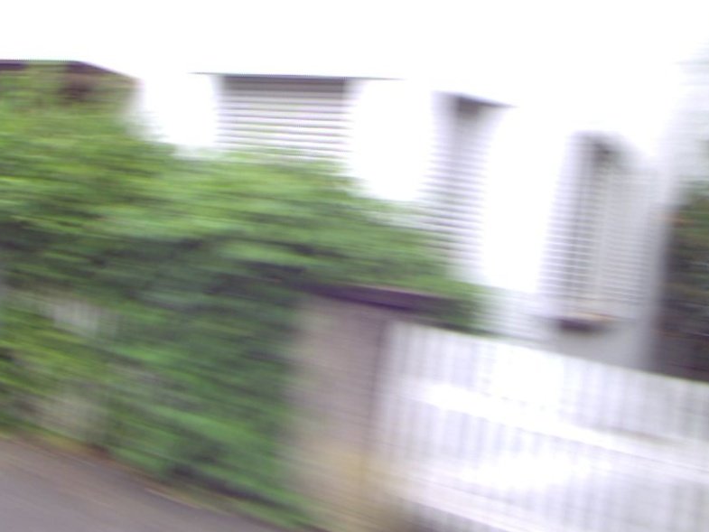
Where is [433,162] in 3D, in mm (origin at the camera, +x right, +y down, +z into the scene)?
(584, -734, 6582)

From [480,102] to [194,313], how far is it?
115 inches

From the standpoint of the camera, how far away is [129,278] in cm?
518

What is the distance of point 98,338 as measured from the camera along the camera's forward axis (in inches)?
216

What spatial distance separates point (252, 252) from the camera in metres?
4.65

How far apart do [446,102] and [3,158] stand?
311 cm

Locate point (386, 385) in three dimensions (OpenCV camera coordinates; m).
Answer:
(0.15, 0.57, 4.40)

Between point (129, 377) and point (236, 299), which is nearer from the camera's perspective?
point (236, 299)

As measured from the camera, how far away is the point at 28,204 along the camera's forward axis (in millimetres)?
5562

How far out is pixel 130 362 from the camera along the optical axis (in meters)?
5.17

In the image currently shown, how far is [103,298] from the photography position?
5461 mm

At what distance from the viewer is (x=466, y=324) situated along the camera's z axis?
457cm

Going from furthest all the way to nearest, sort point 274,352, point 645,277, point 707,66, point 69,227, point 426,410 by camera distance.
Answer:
1. point 645,277
2. point 69,227
3. point 274,352
4. point 426,410
5. point 707,66

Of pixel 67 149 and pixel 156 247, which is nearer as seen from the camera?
pixel 156 247

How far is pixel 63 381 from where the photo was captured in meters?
5.60

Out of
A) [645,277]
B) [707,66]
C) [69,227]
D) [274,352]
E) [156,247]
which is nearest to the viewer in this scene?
[707,66]

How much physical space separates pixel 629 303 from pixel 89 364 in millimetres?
5518

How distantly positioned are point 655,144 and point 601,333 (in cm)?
222

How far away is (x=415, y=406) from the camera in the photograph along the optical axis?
4341mm

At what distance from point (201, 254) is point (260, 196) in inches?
17.6

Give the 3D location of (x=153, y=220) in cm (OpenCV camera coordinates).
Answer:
(-115, -25, 514)

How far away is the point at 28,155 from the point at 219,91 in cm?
192

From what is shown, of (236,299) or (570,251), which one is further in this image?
(570,251)
